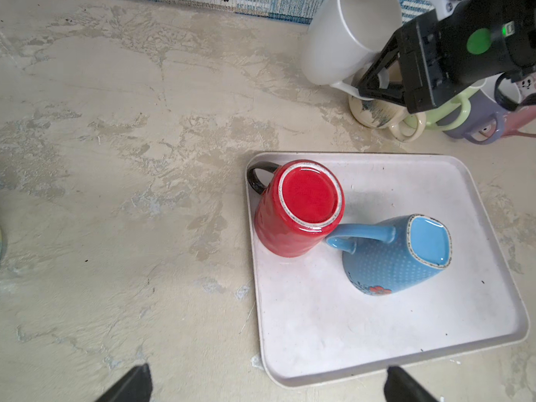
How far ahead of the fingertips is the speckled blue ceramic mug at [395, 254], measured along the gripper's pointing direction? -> 147 mm
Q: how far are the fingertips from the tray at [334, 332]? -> 233 mm
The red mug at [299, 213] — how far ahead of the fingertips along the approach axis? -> 157 mm
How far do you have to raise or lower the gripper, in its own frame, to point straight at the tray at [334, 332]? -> down by 166 mm
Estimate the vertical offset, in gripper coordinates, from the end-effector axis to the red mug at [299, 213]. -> down by 26 mm
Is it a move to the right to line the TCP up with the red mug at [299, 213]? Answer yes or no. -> yes
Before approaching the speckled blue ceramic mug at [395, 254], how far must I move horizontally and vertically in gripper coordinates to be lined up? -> right by 125 mm; down by 64 mm
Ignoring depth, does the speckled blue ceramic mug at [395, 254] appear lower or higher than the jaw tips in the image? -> higher
